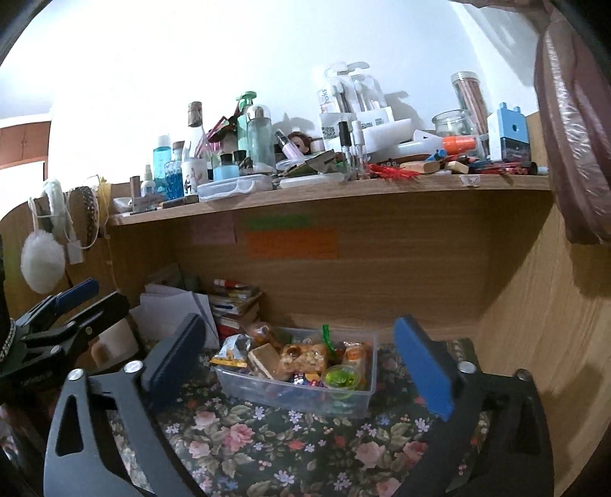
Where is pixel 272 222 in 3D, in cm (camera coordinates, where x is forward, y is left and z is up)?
(49.0, 5.7, 6.4)

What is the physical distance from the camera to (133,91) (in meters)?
0.542

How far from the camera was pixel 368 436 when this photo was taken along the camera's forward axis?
0.257m

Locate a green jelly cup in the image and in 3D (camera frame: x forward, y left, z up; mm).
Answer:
[340, 377], at (308, -60, -181)

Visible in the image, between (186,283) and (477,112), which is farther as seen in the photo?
(186,283)

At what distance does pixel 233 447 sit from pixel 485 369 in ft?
1.499

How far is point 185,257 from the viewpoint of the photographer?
60.3 cm

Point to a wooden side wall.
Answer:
(534, 306)

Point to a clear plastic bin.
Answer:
[290,396]

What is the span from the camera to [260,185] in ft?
0.823

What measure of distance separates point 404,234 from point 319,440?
0.377 meters

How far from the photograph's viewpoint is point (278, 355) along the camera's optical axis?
1.250ft

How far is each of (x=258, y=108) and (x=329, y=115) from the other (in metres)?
0.116

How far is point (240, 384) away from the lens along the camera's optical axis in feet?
1.099

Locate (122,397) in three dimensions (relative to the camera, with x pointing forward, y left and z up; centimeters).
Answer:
(4.7, 5.5, -4.5)

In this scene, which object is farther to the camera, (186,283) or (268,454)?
(186,283)

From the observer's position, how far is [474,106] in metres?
0.240

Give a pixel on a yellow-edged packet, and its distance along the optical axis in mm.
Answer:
(233, 354), 352 mm

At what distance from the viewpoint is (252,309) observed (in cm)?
51.9

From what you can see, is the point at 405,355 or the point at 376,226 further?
the point at 376,226

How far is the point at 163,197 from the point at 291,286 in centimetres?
32.5
